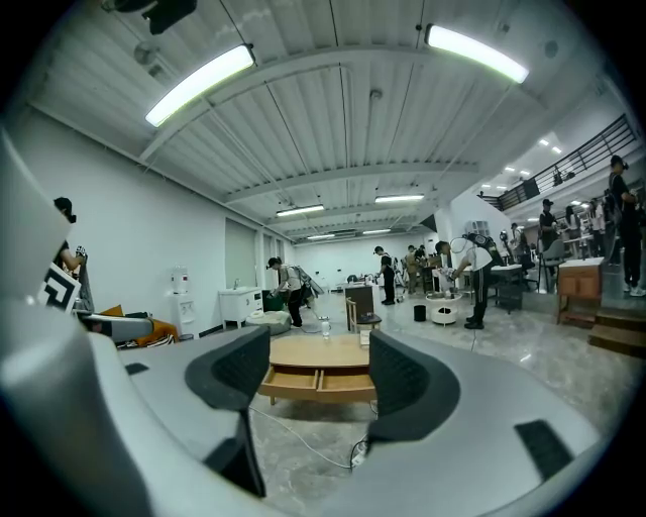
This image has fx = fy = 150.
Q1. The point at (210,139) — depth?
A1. Looks like 147.2 cm.

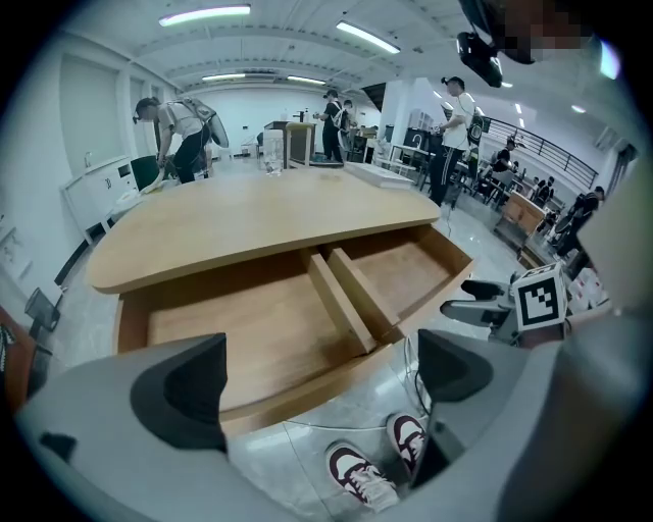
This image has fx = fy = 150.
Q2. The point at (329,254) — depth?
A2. Looks like 26.5 cm.

